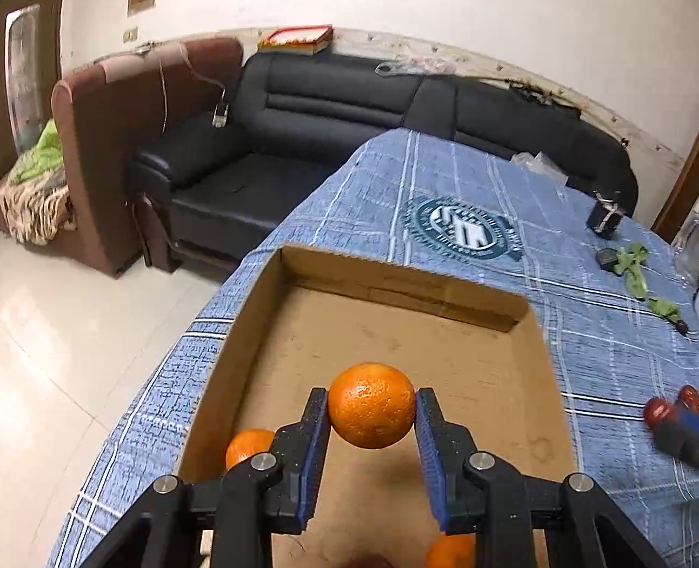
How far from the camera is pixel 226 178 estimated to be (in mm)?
1164

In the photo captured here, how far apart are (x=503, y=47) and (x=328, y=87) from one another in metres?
0.784

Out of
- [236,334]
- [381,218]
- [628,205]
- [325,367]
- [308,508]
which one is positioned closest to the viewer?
[308,508]

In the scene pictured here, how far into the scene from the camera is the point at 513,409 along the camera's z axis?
20.2 centimetres

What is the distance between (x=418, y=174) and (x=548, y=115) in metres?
1.039

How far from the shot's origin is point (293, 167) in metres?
1.268

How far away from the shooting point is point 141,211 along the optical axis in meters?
1.142

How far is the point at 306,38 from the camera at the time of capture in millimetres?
1165

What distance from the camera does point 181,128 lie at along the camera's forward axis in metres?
1.162

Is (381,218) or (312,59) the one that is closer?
(381,218)

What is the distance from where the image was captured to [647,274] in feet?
1.283

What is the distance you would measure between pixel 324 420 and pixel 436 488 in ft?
0.143

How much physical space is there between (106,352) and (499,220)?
131.7 cm

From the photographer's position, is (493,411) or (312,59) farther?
(312,59)

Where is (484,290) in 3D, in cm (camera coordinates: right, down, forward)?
(10.2, 0.4, 23.7)

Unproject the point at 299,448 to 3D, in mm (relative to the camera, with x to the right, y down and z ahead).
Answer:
(-14, 45, 82)

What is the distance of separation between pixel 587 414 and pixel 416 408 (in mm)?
204

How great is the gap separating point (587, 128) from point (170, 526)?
61.87 inches

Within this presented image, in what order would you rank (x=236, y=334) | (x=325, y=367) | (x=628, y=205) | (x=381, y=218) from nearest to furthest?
(x=236, y=334), (x=325, y=367), (x=381, y=218), (x=628, y=205)

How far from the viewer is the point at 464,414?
7.70 inches

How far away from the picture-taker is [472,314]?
0.816 feet

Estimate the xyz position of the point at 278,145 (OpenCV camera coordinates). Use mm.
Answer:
(-308, -592, 1306)
